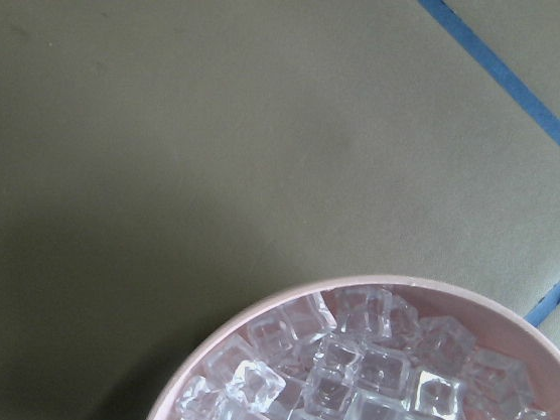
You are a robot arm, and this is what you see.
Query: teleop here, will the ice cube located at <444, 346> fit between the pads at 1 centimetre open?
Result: no
